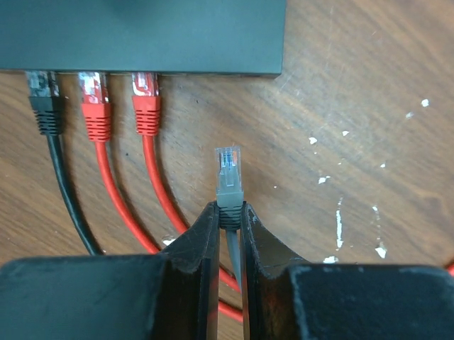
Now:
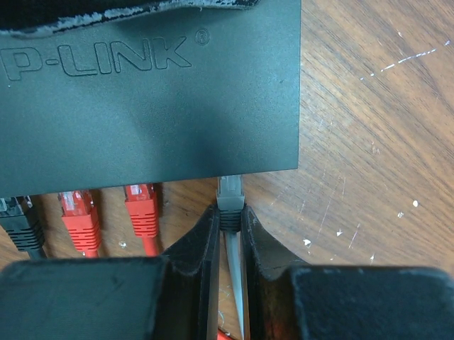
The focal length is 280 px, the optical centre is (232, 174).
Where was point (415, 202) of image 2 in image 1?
[424, 101]
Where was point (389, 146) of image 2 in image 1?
[391, 37]
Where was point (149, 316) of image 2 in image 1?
on the gripper
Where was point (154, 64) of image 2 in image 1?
out of view
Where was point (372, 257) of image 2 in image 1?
[382, 165]
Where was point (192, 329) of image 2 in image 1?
on the gripper
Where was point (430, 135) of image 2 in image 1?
[434, 25]
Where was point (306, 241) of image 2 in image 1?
[311, 140]
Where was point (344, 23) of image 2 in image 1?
out of view
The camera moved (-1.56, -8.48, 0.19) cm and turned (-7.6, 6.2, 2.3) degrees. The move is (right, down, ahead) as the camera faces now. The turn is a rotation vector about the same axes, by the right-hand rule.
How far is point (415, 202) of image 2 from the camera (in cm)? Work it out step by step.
Match in image 1: (424, 101)
Lens distortion: small
With the camera's turn undone = (424, 101) rotated by (7.6, -6.2, -2.3) degrees = (386, 59)
Disparity in y = 59 - 202 = -143 px
Pixels from centre = 59 - 174 = -115 px
Depth = (focal length * move down - pixels from centre * move ahead) / disparity = (280 * (-8.48) - (-115) * 0.19) / (-143) = (-2374.4 - (-21.85)) / (-143) = -2352.55 / (-143) = 16.5 cm
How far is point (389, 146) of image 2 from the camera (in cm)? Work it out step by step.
Match in image 1: (391, 37)
Lens distortion: small
With the camera's turn undone = (391, 37) rotated by (7.6, -6.2, -2.3) degrees = (357, -9)
Disparity in y = -9 - 146 = -155 px
Pixels from centre = -9 - 174 = -183 px
Depth = (focal length * move down - pixels from centre * move ahead) / disparity = (280 * (-8.48) - (-183) * 0.19) / (-155) = (-2374.4 - (-34.77)) / (-155) = -2339.63 / (-155) = 15.1 cm
